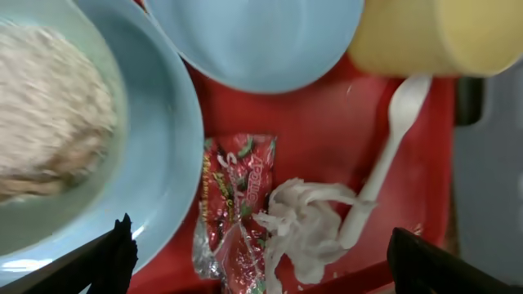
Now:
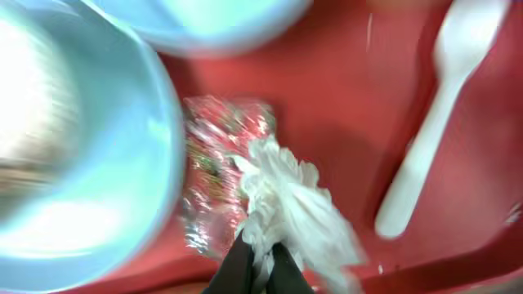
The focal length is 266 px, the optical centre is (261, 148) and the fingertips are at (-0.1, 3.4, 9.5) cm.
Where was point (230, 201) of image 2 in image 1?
[236, 220]
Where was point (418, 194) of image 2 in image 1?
[369, 213]
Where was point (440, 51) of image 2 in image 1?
[390, 113]
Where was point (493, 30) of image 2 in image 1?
[420, 105]
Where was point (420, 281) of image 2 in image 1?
[358, 283]
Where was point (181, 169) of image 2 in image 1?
[199, 183]
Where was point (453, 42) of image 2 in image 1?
[399, 108]
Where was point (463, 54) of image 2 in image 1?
[404, 118]
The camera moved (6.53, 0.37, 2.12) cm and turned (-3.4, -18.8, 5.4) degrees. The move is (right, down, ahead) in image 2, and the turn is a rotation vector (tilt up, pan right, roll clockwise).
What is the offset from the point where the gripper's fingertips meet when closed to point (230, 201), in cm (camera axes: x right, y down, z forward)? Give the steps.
Match in image 1: (236, 220)
Lens distortion: small
Corrected for the turn = (236, 220) rotated by (3.4, 18.8, -5.4) degrees = (330, 203)
Disparity in x = 330 - 230 = 100 px
Pixels from centre = 330 - 261 = 69 px
Depth = (focal length × move right - pixels from centre × move ahead) / disparity = (266 × 6.53 - 69 × 2.12) / 100 = (1736.98 - 146.28) / 100 = 1590.7 / 100 = 15.9 cm
Right of the camera = (x - centre x) × depth / focal length = (230 - 261) × 15.9 / 266 = -1.9 cm
Down from the camera = (y - centre y) × depth / focal length = (201 - 148) × 15.9 / 266 = 3.2 cm
From the fingertips = (right, down, depth) - fingertips = (-1.9, 3.2, 15.9) - (-0.1, 3.4, 9.5) = (-1.8, -0.2, 6.4) cm
Between the fingers? no
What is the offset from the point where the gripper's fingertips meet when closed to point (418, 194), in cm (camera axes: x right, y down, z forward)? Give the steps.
Match in image 1: (369, 213)
Lens distortion: small
Corrected for the turn = (369, 213) rotated by (3.4, 18.8, -5.4) degrees = (496, 192)
Disparity in x = 496 - 418 = 78 px
Pixels from centre = 496 - 261 = 235 px
Depth = (focal length × move right - pixels from centre × move ahead) / disparity = (266 × 6.53 - 235 × 2.12) / 78 = (1736.98 - 498.2) / 78 = 1238.78 / 78 = 15.9 cm
Right of the camera = (x - centre x) × depth / focal length = (418 - 261) × 15.9 / 266 = 9.4 cm
Down from the camera = (y - centre y) × depth / focal length = (194 - 148) × 15.9 / 266 = 2.7 cm
From the fingertips = (right, down, depth) - fingertips = (9.4, 2.7, 15.9) - (-0.1, 3.4, 9.5) = (9.5, -0.7, 6.4) cm
Between the fingers? no
